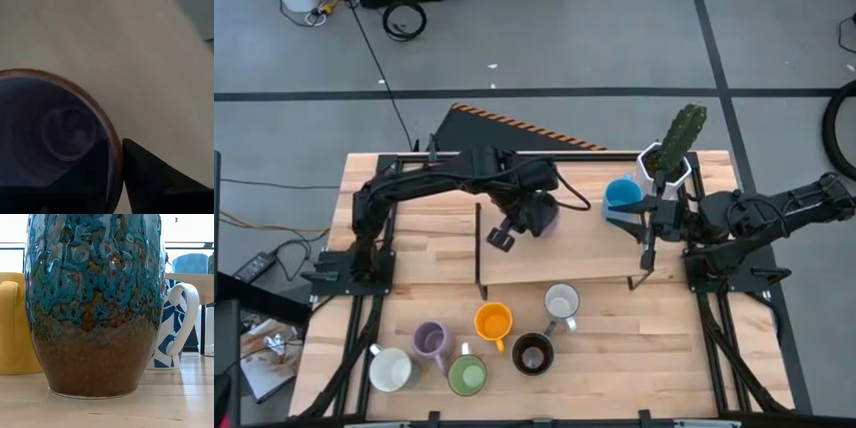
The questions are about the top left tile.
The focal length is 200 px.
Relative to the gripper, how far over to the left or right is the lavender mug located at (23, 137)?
left 7 centimeters
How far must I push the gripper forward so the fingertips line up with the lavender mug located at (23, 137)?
3 centimeters
